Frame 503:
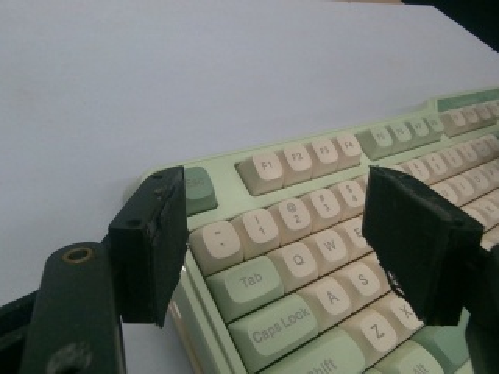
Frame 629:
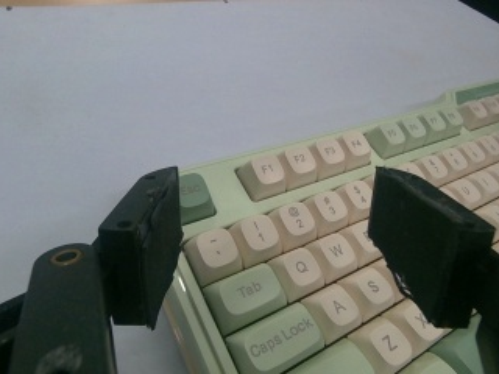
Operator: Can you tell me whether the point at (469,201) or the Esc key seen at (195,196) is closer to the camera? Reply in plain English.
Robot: Between the point at (469,201) and the Esc key seen at (195,196), the one more in the foreground is the Esc key seen at (195,196).
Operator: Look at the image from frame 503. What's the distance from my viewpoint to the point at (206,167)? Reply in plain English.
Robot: Relative to the camera, the point at (206,167) sits at a depth of 15.7 centimetres.
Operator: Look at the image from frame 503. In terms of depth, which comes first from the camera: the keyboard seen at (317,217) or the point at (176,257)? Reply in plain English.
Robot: Of the keyboard seen at (317,217) and the point at (176,257), the shallower in depth is the point at (176,257).
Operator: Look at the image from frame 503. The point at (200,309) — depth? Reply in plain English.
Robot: The estimated depth of the point at (200,309) from the camera is 12.1 centimetres.
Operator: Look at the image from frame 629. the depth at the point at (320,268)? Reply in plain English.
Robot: The distance between the camera and the point at (320,268) comes out to 13.4 centimetres.
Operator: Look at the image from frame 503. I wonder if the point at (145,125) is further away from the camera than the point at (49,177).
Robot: Yep.
